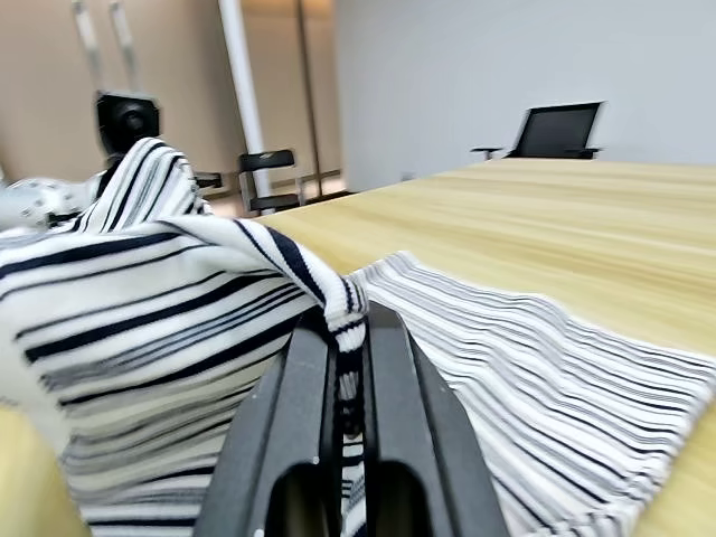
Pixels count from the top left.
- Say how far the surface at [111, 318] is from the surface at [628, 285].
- 37.0 centimetres
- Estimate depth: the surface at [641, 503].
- 14.0 centimetres
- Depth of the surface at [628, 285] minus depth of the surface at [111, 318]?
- 20.1 centimetres
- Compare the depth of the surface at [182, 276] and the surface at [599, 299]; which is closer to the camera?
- the surface at [182, 276]
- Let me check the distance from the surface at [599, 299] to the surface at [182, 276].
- 31.6 centimetres
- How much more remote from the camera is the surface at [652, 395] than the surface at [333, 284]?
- 10.9 centimetres
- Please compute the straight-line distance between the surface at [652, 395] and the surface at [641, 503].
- 7.5 centimetres
